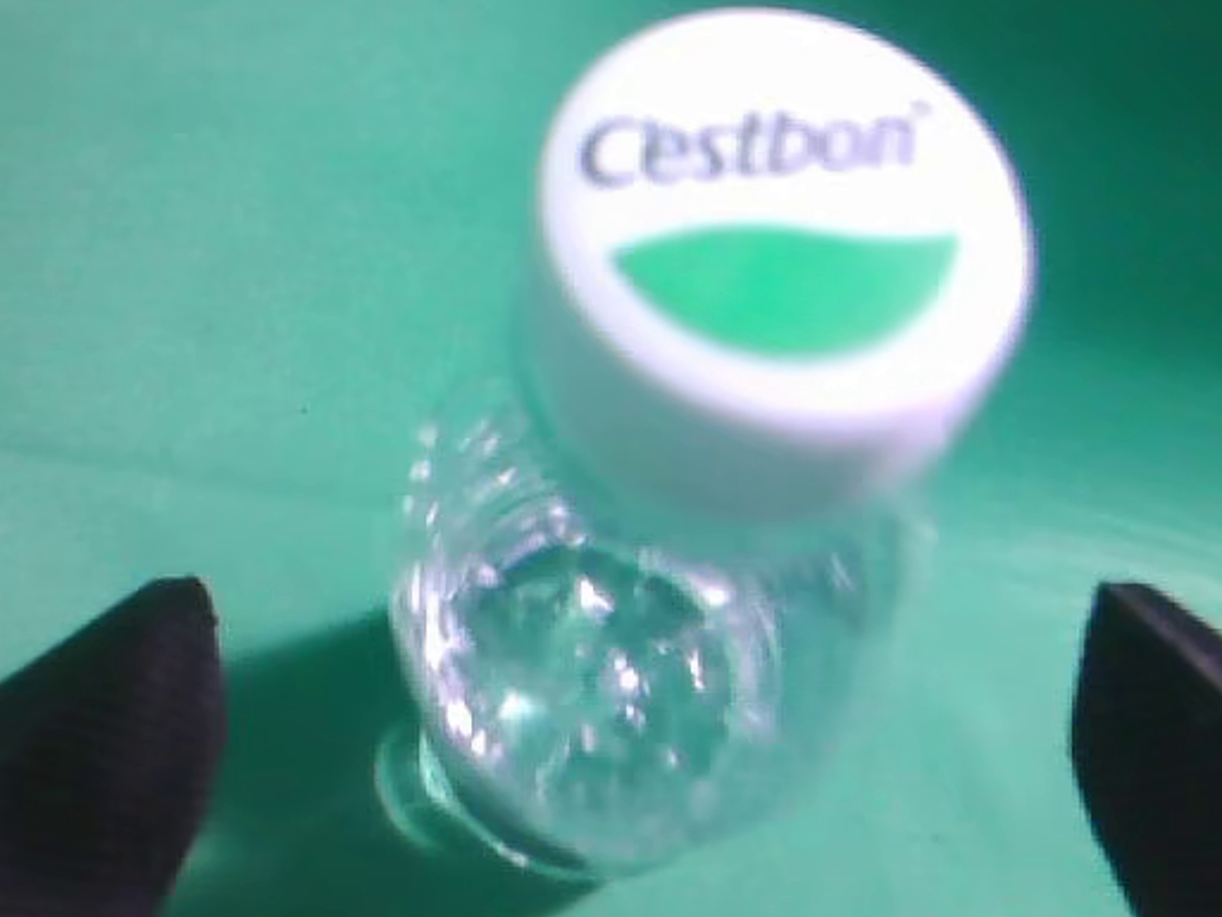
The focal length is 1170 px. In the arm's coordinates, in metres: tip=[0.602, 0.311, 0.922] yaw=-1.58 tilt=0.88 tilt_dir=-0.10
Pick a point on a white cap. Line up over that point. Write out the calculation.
White cap: pixel (784, 263)
Spot straight below the gripper: (655, 669)
Offset right in the image ~ 0.001 m
Offset up in the image ~ 0.009 m
Image right, in the arm's axes = (cos(yaw), sin(yaw)) = (cos(-1.58), sin(-1.58)) = (-0.009, -1.000)
Image up, in the arm's axes = (-sin(yaw), cos(yaw)) = (1.000, -0.009)
Move = offset right * image right + offset up * image up = 0.001 * (-0.009, -1.000) + 0.009 * (1.000, -0.009) = (0.009, -0.001) m
Target = tip + move = (0.602, 0.311) + (0.009, -0.001) = (0.611, 0.310) m
Length of the move = sqrt(0.009**2 + (-0.001)**2) = 0.009 m
Lined up to begin with (within 0.02 m)? 0.009 < 0.02, so yes
